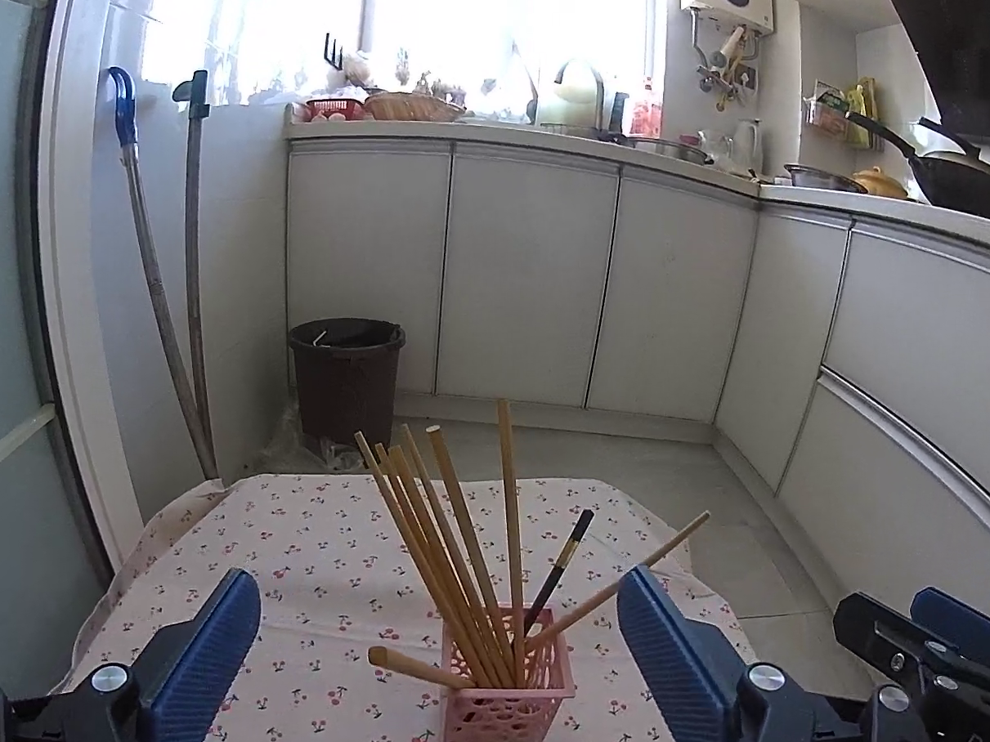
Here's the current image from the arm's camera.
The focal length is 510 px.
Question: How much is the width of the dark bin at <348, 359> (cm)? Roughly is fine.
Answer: about 21 centimeters

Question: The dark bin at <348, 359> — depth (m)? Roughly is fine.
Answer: about 0.99 meters

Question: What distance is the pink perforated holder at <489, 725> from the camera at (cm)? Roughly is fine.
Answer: about 27 centimeters

